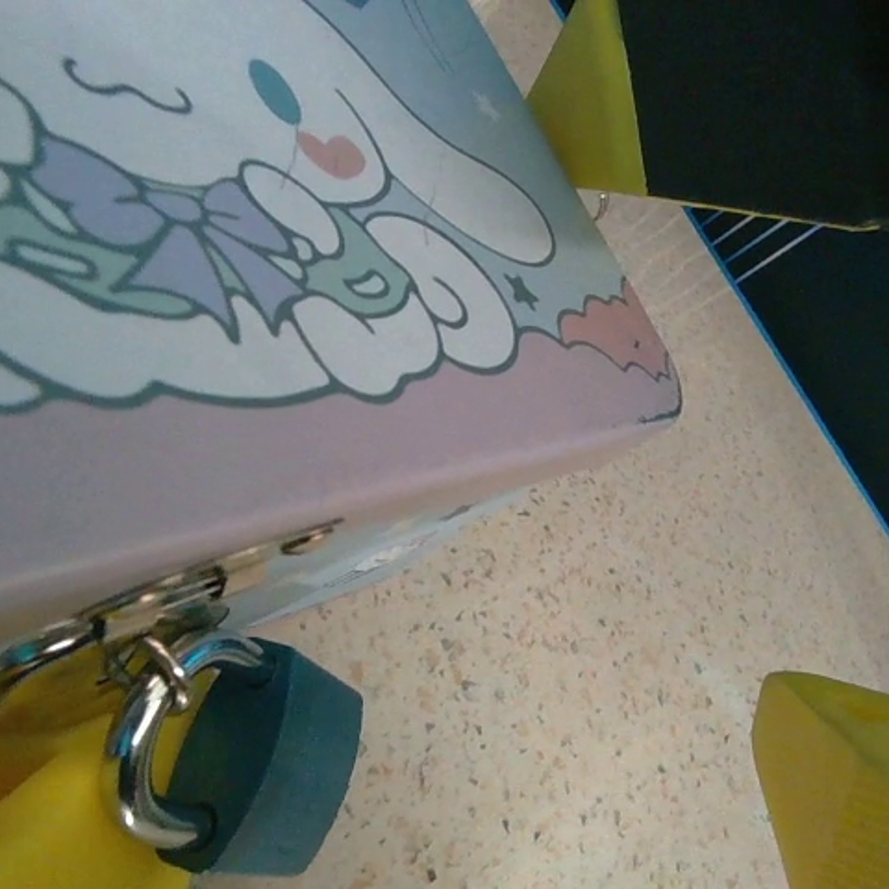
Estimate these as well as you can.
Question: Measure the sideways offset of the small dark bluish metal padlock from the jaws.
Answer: left 2.4 centimetres

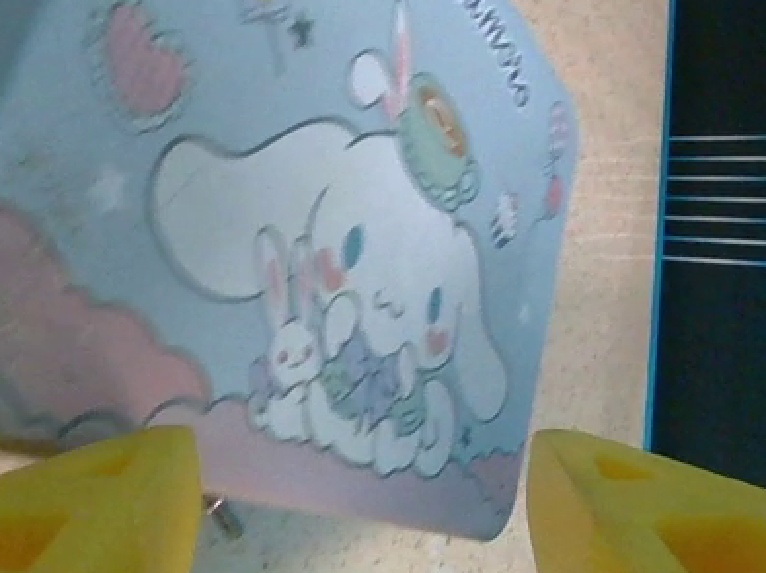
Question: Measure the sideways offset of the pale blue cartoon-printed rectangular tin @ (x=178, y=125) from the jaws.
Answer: left 2.6 centimetres

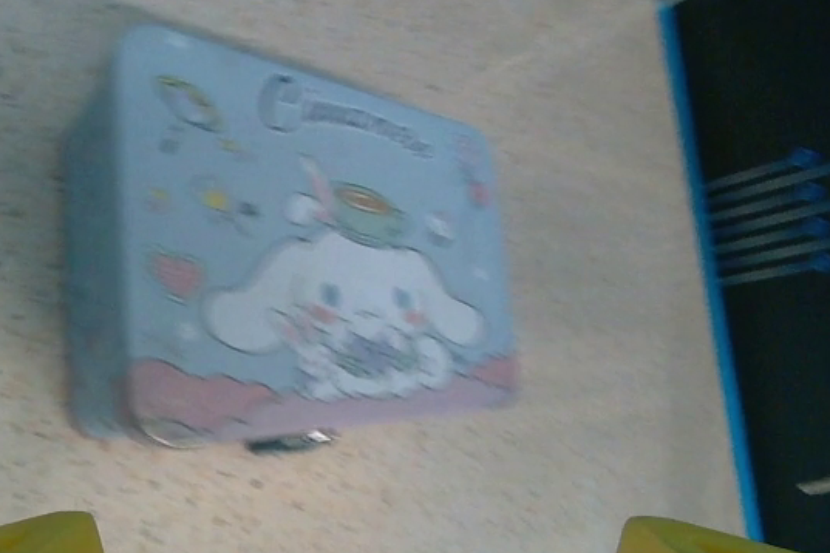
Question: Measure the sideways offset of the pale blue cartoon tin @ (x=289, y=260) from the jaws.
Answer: left 2.3 centimetres

